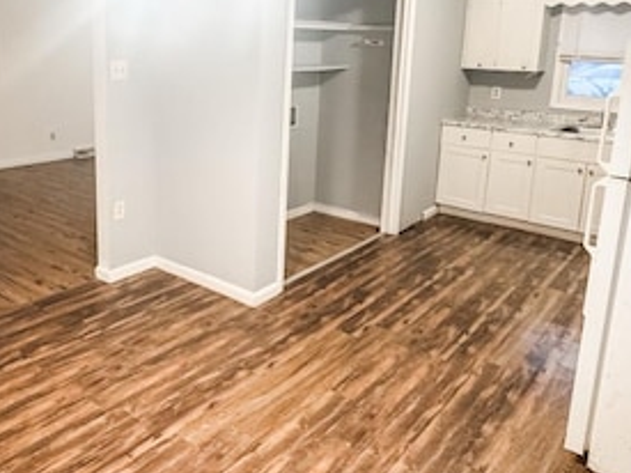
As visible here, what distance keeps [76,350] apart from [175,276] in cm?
105

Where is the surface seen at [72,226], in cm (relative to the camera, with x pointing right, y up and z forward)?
(-212, 12, 483)

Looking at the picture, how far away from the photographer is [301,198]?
5539 millimetres

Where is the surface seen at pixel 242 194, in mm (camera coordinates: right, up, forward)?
(-470, 285, 3513)

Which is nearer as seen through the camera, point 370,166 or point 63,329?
point 63,329

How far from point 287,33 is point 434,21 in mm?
2040

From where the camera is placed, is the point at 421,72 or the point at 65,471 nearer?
the point at 65,471

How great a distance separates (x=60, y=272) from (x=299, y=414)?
7.05 ft

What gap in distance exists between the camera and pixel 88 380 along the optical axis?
111 inches

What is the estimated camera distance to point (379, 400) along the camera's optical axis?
2.89m

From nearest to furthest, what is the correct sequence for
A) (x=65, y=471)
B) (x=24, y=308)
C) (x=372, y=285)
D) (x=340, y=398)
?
(x=65, y=471)
(x=340, y=398)
(x=24, y=308)
(x=372, y=285)

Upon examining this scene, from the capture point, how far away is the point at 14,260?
4.07 meters

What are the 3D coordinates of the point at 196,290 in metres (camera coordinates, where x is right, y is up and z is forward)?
(-0.81, -0.32, 3.82)

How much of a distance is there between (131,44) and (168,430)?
232 centimetres

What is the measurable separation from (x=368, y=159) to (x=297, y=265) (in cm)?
142

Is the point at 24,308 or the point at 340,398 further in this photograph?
the point at 24,308

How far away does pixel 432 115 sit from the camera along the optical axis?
526 centimetres

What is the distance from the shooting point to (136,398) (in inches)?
107

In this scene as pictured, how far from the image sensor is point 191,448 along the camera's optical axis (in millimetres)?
2448

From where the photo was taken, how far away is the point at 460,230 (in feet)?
17.7

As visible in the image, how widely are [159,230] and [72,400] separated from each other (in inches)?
62.6

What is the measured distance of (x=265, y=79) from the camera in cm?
325

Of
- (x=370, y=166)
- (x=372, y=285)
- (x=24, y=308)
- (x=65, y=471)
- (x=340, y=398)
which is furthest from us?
(x=370, y=166)
